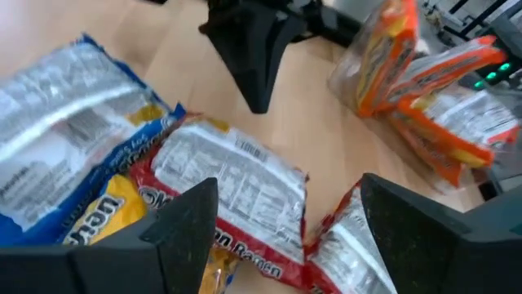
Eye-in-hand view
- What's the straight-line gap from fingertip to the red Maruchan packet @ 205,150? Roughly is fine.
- 9 centimeters
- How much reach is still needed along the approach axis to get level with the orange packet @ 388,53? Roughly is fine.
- 23 centimeters
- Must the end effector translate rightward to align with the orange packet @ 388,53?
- yes
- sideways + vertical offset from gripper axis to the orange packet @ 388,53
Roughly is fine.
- right 14 centimeters / up 5 centimeters
